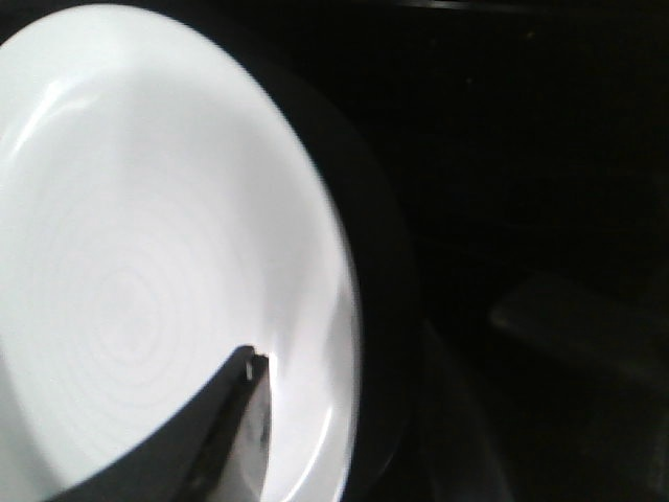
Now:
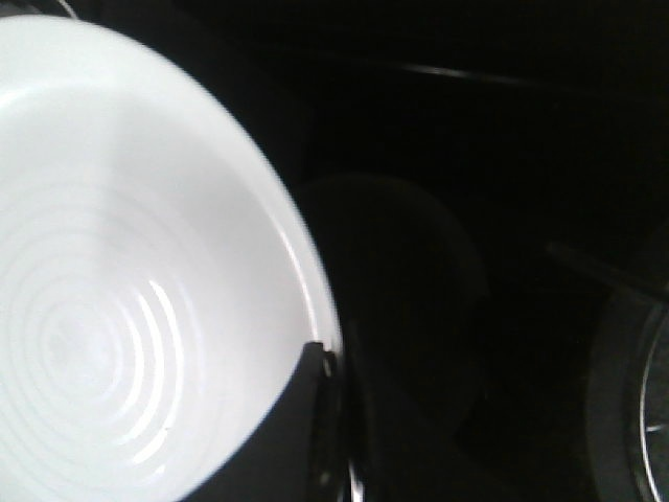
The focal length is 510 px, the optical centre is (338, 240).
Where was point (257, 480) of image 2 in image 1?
on the gripper
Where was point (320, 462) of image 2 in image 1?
on the gripper
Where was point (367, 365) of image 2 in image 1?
on the gripper
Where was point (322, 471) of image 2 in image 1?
on the gripper
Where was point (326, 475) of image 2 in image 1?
on the gripper
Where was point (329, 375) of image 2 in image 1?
on the gripper
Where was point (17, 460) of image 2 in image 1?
out of view
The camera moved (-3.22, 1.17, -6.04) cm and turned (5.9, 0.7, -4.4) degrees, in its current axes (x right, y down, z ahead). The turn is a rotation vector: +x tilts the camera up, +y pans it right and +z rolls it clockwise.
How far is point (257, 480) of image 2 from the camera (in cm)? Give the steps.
In image 1: it moves with the camera, so can't triangulate
Depth by eye ≈ 6.1 cm
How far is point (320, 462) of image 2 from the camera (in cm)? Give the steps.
In image 1: it moves with the camera, so can't triangulate
Depth by eye ≈ 7.3 cm
